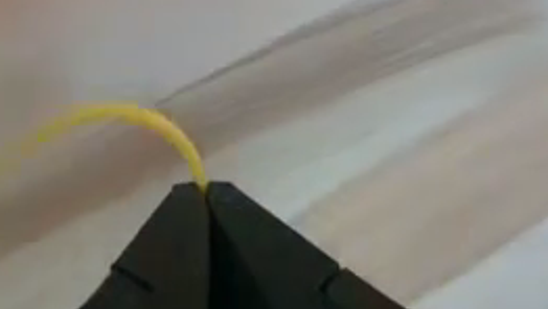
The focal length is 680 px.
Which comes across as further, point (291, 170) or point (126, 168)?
point (291, 170)

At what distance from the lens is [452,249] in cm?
22.0

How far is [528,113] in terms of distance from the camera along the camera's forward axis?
225 millimetres

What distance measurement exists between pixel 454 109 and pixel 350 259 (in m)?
0.054

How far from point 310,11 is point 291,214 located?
56mm

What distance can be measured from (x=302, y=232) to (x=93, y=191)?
0.200 feet

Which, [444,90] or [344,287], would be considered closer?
[344,287]

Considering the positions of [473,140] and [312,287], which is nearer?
[312,287]

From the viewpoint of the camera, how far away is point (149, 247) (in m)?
0.081

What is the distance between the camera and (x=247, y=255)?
0.265ft

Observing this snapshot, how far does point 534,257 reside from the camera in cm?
23.5

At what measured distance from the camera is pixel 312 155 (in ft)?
0.634

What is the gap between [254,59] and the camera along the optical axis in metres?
0.181

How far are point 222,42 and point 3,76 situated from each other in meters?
0.057

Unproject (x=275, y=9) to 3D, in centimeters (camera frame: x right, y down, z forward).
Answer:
(0.0, -3.9, 18.1)

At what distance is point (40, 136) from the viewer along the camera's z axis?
0.158 metres

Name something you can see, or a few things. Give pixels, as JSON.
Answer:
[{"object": "yellow rubber band", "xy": [61, 155]}]

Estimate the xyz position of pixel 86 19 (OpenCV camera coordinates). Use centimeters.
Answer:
(-4.6, -3.3, 15.9)
